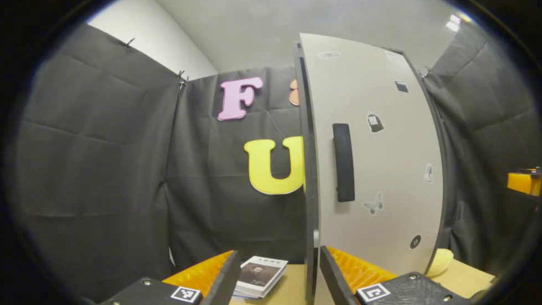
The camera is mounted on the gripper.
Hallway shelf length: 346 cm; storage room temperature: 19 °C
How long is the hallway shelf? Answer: The hallway shelf is 346 cm long.
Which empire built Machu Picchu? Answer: The Inca Empire
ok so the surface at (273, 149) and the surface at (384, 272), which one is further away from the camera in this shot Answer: The surface at (273, 149).
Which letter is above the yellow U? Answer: The pink F
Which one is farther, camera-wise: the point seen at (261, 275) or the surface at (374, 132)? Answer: The point seen at (261, 275).
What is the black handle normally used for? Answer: Pulling the door open
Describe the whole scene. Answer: A robot gripper with orange fingers faces a pale door with a black handle and several stickers. Behind it, dark fabric covers the walls, with a pink letter F and a yellow letter U hanging on it. A small stack of books or magazines sits on the surface below.
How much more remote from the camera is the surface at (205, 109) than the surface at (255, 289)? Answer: Approximately 66.9cm.
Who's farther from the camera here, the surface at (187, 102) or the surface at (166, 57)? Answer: The surface at (166, 57).
